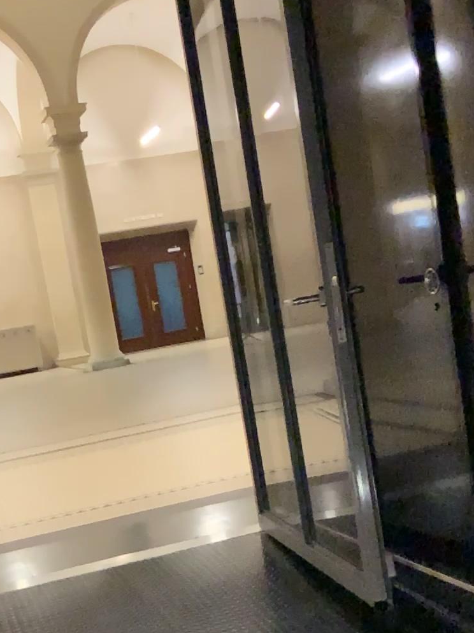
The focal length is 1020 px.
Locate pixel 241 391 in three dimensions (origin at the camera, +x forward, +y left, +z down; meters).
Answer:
(4.66, -0.02, 0.34)

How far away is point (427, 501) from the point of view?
11.0ft

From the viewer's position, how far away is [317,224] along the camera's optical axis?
11.0ft

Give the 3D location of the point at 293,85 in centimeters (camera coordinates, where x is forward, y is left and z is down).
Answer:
(329, -17, -72)

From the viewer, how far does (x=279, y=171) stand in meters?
4.32

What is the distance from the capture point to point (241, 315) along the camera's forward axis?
4500 millimetres

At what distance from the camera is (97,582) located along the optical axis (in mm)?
4178

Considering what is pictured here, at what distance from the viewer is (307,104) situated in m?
3.28

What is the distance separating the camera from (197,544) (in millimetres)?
4599

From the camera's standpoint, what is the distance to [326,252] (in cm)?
333

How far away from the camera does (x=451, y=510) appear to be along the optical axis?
331 centimetres
